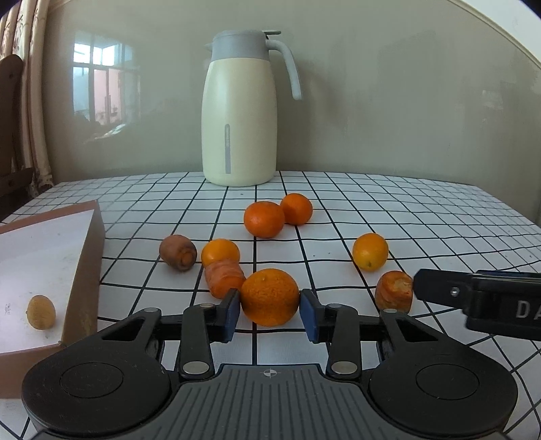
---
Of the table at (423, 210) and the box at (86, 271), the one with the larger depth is the table.
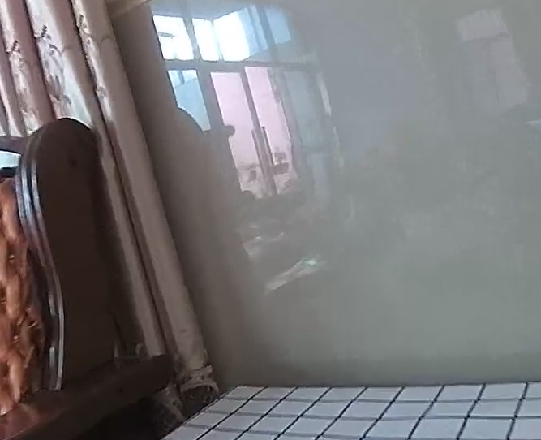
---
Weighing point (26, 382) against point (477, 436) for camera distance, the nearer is point (477, 436).
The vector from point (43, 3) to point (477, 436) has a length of 30 inches.
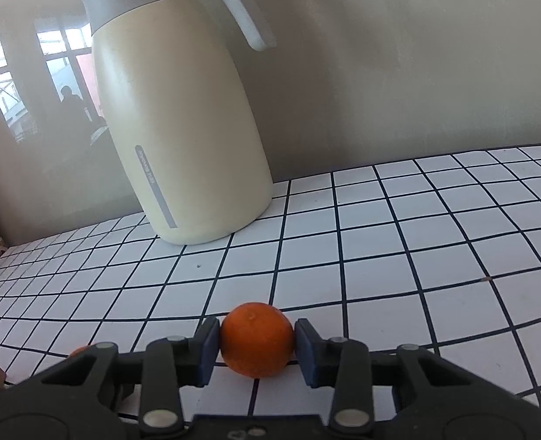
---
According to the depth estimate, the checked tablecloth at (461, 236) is 8 inches from the camera.
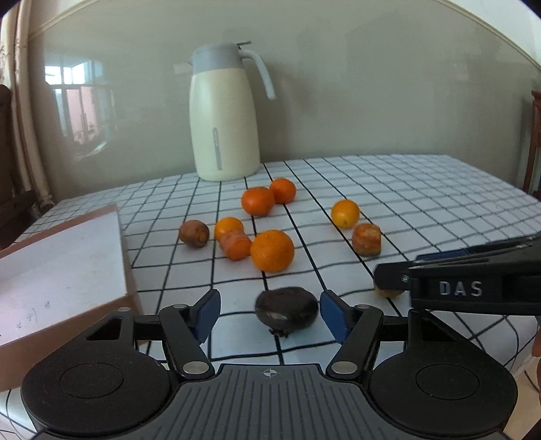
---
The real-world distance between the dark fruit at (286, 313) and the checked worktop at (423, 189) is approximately 14 inches.
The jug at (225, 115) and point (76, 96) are 17 inches apart.
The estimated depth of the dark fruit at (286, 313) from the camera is 6 inches.
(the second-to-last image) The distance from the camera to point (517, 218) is 8 inches.
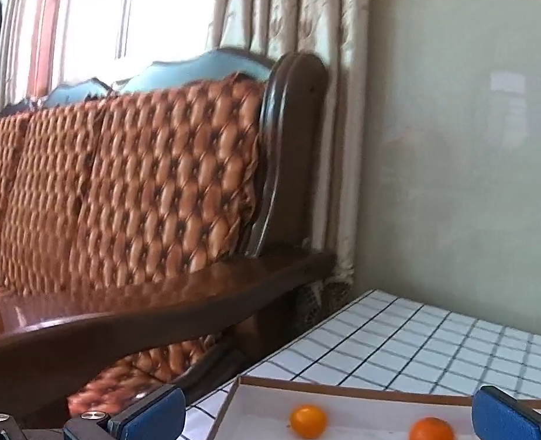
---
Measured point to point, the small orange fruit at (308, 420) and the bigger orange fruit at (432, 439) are 4 inches apart.
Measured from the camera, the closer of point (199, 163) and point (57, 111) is point (199, 163).
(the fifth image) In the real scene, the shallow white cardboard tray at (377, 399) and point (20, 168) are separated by 50 inches, point to point.
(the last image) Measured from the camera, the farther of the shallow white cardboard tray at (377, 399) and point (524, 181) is point (524, 181).
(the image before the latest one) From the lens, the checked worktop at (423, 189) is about 15 inches away.
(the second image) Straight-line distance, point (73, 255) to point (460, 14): 21 inches.
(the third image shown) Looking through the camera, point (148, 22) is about 8 inches away.
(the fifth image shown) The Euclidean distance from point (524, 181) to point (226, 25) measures 25 inches.
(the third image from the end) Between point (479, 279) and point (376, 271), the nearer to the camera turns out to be point (479, 279).
